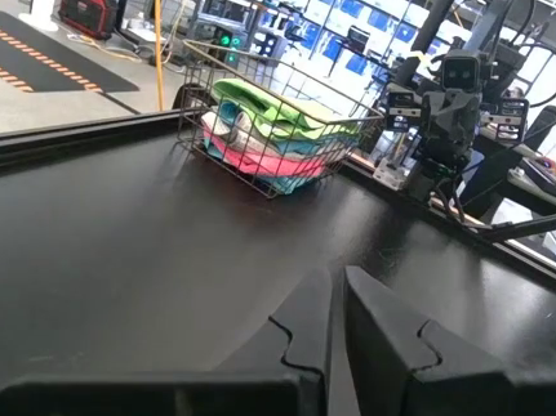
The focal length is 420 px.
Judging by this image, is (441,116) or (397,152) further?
(397,152)

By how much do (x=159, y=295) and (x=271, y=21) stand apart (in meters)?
4.38

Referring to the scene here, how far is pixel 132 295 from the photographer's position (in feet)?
1.00

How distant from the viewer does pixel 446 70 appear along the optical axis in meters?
0.55

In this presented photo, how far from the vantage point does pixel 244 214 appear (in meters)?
0.47

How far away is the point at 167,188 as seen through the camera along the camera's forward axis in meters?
0.45

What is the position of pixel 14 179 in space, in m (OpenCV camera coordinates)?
(-0.224, -0.024, 0.366)

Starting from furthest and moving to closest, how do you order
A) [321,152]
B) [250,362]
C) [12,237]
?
[321,152] > [12,237] > [250,362]

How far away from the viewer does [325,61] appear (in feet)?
13.79

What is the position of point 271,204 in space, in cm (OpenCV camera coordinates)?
(-0.7, -0.5, 51.5)

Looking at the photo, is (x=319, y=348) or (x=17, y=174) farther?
(x=17, y=174)

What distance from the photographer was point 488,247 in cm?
69.7

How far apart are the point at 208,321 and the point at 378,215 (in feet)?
1.24

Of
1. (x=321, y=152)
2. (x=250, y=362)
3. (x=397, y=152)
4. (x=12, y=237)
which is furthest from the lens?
(x=397, y=152)

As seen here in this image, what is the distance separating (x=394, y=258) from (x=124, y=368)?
0.36 meters

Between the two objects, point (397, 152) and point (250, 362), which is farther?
point (397, 152)

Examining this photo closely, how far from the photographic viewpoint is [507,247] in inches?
28.08

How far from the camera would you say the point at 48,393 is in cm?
3.6

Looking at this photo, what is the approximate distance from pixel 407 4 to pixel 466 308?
404.4 centimetres

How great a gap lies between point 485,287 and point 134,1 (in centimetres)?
391.9

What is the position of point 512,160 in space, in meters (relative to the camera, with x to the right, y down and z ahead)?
(0.523, -0.107, 0.902)

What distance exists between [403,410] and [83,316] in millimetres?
262

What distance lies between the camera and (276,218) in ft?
1.60
